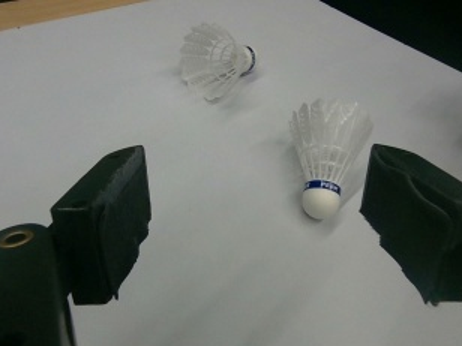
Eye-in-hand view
Could a parallel gripper set to 10 centimeters close around the white shuttlecock at x=216, y=60? Yes
